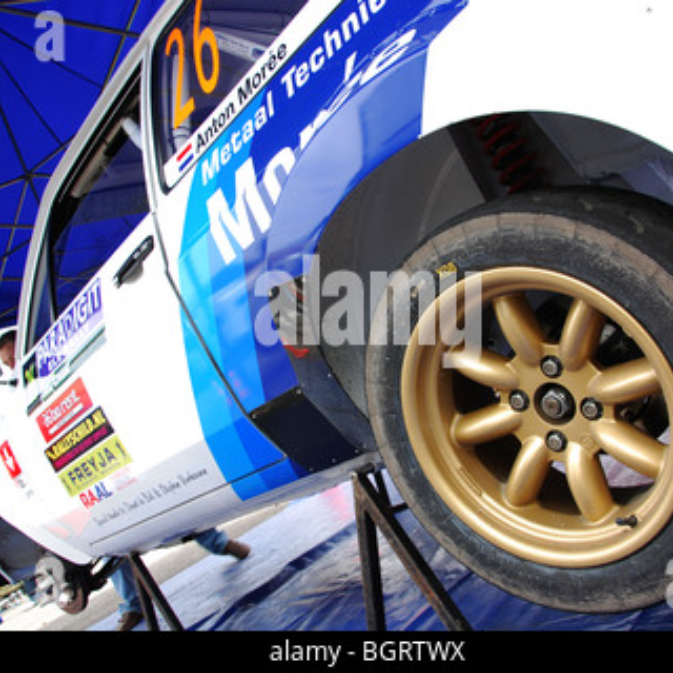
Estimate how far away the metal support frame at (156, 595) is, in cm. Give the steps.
Opposite edges: (132, 553), (181, 631)
Physical size ≈ 36.5 cm
Apparent size = sqrt((181 - 132)^2 + (631 - 553)^2) = 92 px
Focal length ≈ 620 px
Depth = focal length * physical size / apparent size = 620 * 36.5 / 92 = 246.0 cm
